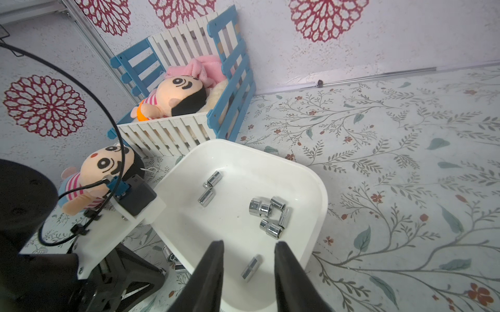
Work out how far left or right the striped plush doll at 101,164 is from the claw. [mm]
Roughly 289 mm to the left.
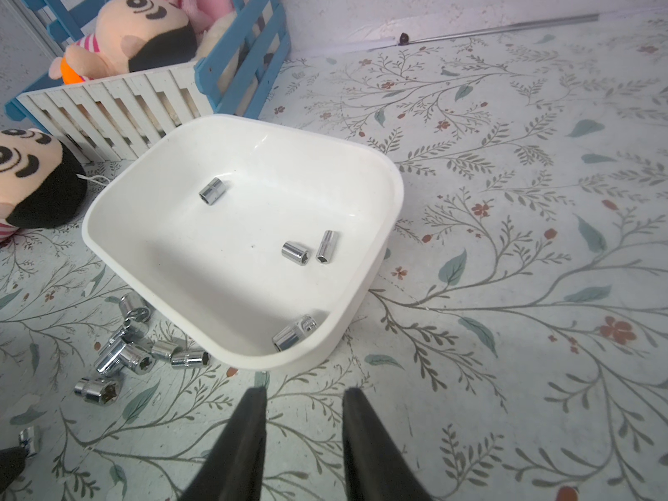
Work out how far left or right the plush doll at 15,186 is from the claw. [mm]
Roughly 307 mm to the left.
